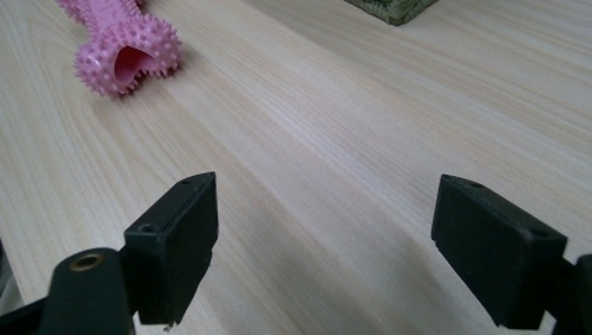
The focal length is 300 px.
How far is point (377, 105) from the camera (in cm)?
15.4
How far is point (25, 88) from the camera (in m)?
0.200
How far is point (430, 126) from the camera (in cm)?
14.4
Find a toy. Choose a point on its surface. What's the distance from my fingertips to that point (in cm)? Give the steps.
Where the fingertips would meet: at (319, 185), depth ≈ 11.2 cm
Toy: at (122, 42), depth ≈ 16.4 cm
Forward = object depth - fingertip depth = 16.4 - 11.2 = 5.2 cm
Right of the fingertips ≈ -10.3 cm
Down from the fingertips ≈ -7.4 cm
Total distance = √(forward² + right² + down²) = √(5.2² + (-10.3)² + (-7.4)²) = 13.7 cm
